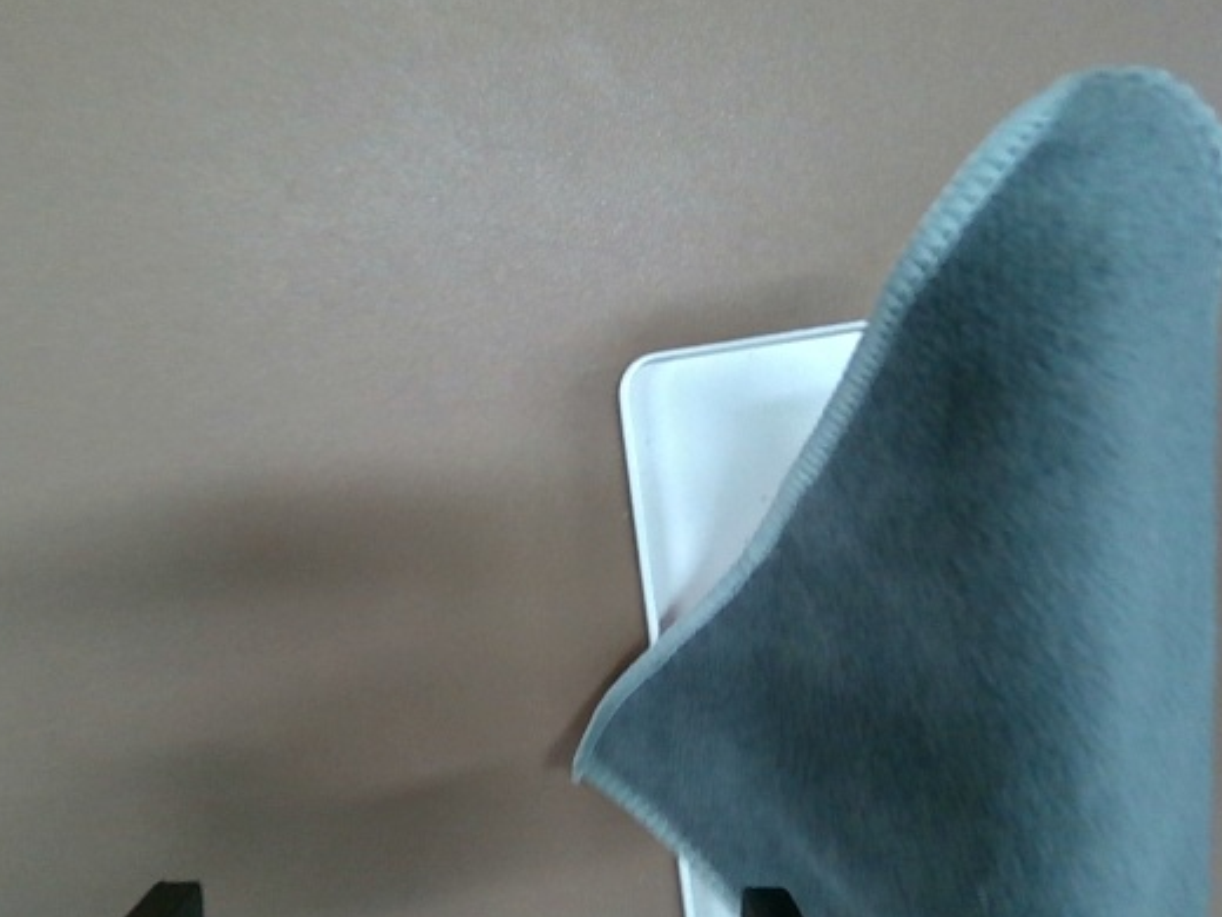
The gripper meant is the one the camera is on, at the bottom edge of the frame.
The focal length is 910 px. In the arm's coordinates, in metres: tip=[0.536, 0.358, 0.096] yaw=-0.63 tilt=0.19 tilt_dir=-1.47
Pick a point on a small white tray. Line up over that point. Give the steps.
Small white tray: pixel (717, 419)
Spot straight below the gripper: (452, 701)
Error right in the image ≈ 0.076 m
Error up in the image ≈ 0.077 m
Image right, in the arm's axes = (cos(yaw), sin(yaw)) = (cos(-0.63), sin(-0.63)) = (0.808, -0.589)
Image up, in the arm's axes = (-sin(yaw), cos(yaw)) = (0.589, 0.808)
Move = error right · image right + error up · image up = 0.076 · (0.808, -0.589) + 0.077 · (0.589, 0.808) = (0.107, 0.017) m
Target = tip + move = (0.536, 0.358) + (0.107, 0.017) = (0.643, 0.375) m
Distance to move = √(0.107² + 0.017²) = 0.108 m
Lined up before the move (within 0.02 m)? 0.108 ≥ 0.02, so no
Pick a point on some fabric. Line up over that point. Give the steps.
Fabric: pixel (927, 720)
Spot straight below the gripper: (452, 701)
Error right in the image ≈ 0.084 m
Error up in the image ≈ 0.029 m, ignoring height (the point only appears below the landing spot because of the viewpoint)
Image right, in the arm's axes = (cos(yaw), sin(yaw)) = (cos(-0.63), sin(-0.63)) = (0.808, -0.589)
Image up, in the arm's axes = (-sin(yaw), cos(yaw)) = (0.589, 0.808)
Move = error right · image right + error up · image up = 0.084 · (0.808, -0.589) + 0.029 · (0.589, 0.808) = (0.085, -0.026) m
Target = tip + move = (0.536, 0.358) + (0.085, -0.026) = (0.621, 0.332) m
Distance to move = √(0.085² + (-0.026)²) = 0.089 m
Lined up before the move (within 0.02 m)? 0.089 ≥ 0.02, so no
